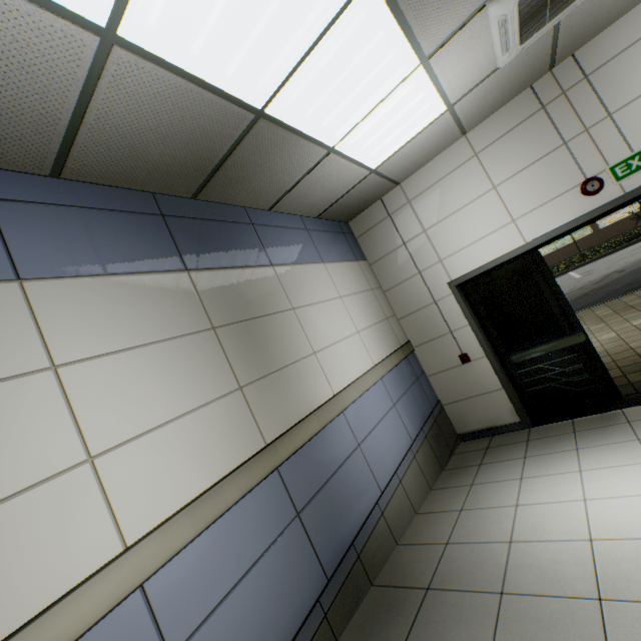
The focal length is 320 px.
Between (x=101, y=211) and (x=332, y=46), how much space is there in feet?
6.12

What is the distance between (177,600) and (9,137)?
2.53m

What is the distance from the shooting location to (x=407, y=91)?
281 centimetres

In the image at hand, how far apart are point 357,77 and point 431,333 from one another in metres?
3.52

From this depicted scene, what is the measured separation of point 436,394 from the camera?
16.5 feet

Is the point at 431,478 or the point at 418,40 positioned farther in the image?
the point at 431,478

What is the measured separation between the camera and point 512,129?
155 inches

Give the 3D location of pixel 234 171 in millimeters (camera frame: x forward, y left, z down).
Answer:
(2762, 738, -1282)

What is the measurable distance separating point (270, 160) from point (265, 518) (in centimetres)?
283

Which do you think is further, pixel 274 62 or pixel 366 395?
pixel 366 395

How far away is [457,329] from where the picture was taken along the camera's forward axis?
4.70m

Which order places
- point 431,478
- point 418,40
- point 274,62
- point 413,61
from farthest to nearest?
point 431,478 → point 413,61 → point 418,40 → point 274,62

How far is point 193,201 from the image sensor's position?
2.87 metres

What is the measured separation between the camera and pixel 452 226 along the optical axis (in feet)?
14.7

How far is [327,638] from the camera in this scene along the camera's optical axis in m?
2.07

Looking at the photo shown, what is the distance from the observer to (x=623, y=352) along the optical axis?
525 centimetres

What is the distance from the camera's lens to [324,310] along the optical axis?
369 centimetres

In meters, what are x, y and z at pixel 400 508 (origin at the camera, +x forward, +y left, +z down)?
(3.18, -0.79, 1.86)

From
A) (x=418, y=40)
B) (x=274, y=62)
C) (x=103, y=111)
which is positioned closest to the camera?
(x=103, y=111)

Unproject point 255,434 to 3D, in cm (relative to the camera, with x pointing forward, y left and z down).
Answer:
(234, 47, 83)

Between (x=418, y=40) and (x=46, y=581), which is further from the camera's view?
(x=418, y=40)

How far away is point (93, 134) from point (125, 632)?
255 cm

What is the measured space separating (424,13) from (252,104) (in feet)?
4.22
